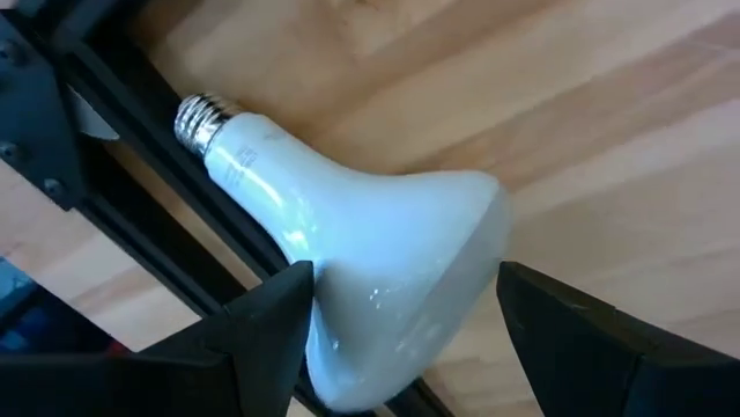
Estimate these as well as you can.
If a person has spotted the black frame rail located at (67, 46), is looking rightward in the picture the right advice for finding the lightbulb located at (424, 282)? Yes
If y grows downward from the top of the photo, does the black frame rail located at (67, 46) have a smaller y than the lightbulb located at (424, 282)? Yes
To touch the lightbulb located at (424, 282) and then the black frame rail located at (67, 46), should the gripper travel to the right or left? Left
